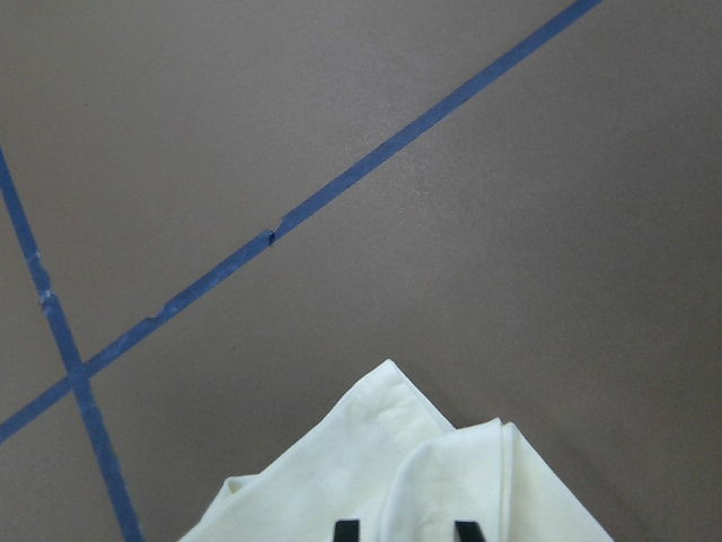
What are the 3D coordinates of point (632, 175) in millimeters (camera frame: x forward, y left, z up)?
(241, -125, 43)

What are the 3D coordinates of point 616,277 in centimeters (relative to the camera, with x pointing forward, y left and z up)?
(22.4, -10.9, -0.3)

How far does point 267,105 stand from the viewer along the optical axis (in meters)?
0.320

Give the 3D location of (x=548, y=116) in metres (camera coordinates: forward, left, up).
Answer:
(0.265, -0.095, 0.077)

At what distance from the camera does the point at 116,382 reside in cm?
26.8

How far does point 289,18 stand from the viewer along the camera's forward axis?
0.347 meters

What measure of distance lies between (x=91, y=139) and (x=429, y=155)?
0.761ft

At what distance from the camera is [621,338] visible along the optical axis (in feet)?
0.701

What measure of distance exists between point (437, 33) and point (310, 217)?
0.135 m

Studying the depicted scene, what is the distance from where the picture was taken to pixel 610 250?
22.9 centimetres

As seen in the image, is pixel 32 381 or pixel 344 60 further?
pixel 344 60

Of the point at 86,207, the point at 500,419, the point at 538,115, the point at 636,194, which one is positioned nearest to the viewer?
the point at 500,419

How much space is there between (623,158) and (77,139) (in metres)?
0.338

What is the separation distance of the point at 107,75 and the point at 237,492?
30.8 centimetres

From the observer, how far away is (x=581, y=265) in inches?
9.06

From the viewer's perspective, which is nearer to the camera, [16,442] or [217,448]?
[217,448]

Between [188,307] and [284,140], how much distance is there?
0.361 feet

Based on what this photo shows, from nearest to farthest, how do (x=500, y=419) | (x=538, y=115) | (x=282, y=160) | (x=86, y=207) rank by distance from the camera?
1. (x=500, y=419)
2. (x=538, y=115)
3. (x=282, y=160)
4. (x=86, y=207)

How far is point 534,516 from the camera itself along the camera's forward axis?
0.189 metres

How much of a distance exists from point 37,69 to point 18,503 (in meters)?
0.317

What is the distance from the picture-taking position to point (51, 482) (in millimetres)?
255

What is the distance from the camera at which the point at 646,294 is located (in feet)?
0.715

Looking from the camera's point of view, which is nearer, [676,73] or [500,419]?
[500,419]
